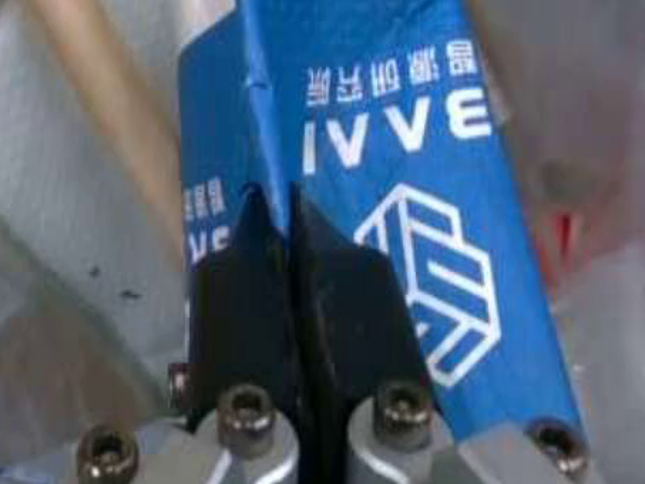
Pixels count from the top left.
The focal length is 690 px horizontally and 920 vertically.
- depth from camera for the blue-white carton at column 372, row 97
Write numbers in words.
- Sixteen centimetres
- Give me the range from the camera to the point at column 444, row 20. Write numbers in words.
- Sixteen centimetres
- I need to know if the point at column 419, row 32 is closer than 8 centimetres to the camera.
- No
- How far away from the viewer does the point at column 497, row 192 sit? Write numbers in words.
- Fifteen centimetres
- Let me know the depth of the point at column 425, row 39. Write numbers in words.
- Sixteen centimetres
